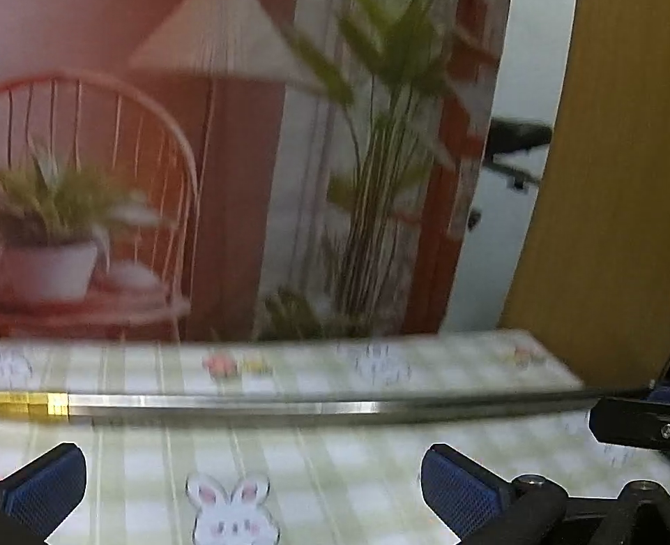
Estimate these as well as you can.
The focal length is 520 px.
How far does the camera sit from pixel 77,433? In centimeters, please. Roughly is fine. 43
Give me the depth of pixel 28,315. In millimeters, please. 685
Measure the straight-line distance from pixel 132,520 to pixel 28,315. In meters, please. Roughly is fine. 0.47
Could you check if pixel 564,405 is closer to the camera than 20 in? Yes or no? No.
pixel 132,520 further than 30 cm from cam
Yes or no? Yes.
